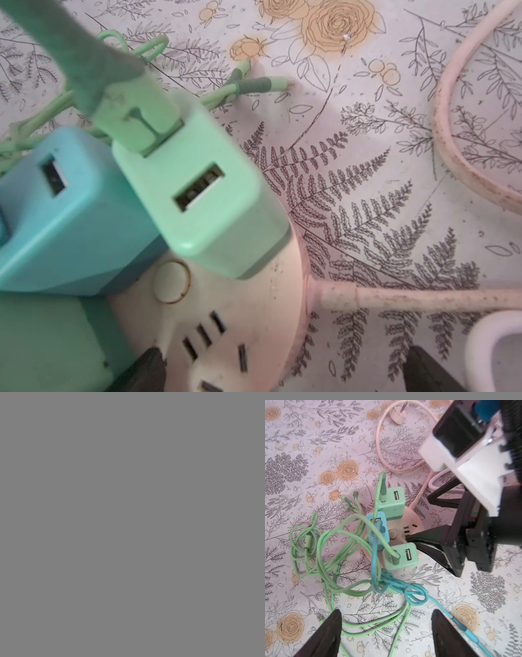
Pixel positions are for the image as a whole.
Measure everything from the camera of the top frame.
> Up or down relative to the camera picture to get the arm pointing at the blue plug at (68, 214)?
Up.
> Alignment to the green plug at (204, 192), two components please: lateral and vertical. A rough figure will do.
Left: 18mm, up: 59mm.
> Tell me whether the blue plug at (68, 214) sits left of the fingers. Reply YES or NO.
YES.
